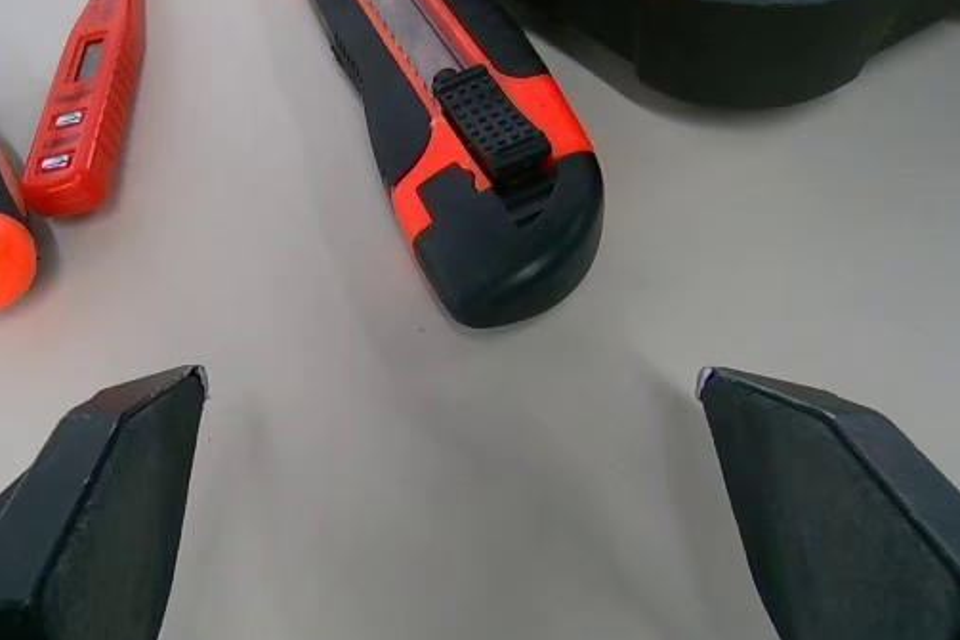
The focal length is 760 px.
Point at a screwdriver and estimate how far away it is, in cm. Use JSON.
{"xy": [83, 123], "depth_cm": 15.9}
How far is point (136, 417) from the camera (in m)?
0.078
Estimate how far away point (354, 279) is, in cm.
13.7
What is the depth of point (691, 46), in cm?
13.0
